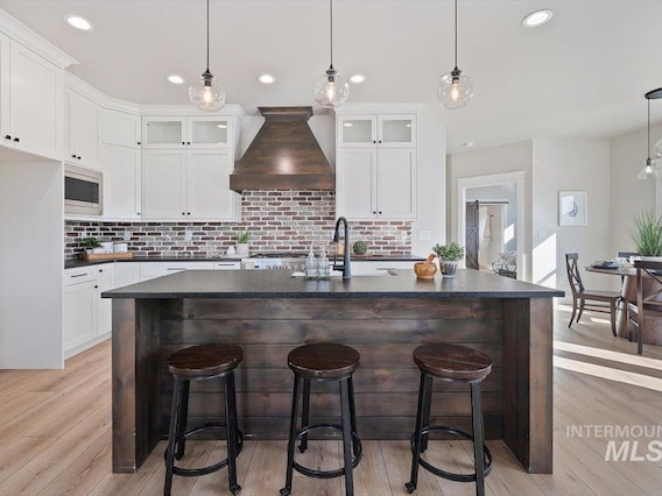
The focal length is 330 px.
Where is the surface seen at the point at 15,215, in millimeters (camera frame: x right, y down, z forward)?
(-2755, -280, 2977)

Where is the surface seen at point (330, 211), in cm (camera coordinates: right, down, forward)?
(-1, -48, 442)

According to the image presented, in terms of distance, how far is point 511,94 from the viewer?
377 cm

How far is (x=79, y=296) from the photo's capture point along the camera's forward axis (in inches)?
129

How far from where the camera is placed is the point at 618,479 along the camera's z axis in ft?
5.28

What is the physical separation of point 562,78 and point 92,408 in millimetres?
5029

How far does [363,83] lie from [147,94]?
7.92ft

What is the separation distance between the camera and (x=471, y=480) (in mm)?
1430

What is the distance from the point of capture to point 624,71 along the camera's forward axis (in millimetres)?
3227

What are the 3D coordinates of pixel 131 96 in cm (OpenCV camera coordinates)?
(-226, -172, 383)

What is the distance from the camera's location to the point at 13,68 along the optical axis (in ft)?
8.56

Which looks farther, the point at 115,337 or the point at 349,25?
the point at 349,25

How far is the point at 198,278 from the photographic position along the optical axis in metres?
2.02

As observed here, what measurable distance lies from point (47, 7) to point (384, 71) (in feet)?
8.69

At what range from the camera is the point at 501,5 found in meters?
2.28

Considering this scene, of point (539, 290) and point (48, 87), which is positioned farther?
point (48, 87)

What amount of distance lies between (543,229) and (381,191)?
3.31m

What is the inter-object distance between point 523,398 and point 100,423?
2522mm

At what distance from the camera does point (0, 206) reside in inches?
117

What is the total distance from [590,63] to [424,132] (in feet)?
5.73

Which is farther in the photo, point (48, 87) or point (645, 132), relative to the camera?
point (645, 132)

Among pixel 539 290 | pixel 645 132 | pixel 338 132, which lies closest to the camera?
pixel 539 290

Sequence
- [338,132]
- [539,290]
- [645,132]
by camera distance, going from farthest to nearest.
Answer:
[645,132] → [338,132] → [539,290]
